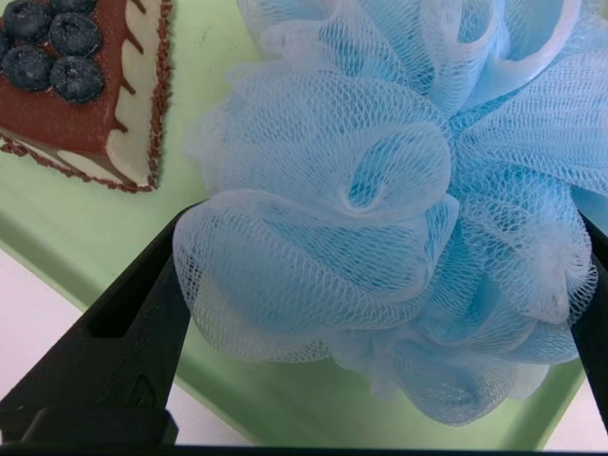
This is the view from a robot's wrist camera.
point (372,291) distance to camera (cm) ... 8
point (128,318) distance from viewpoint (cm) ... 8
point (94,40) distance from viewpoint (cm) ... 14
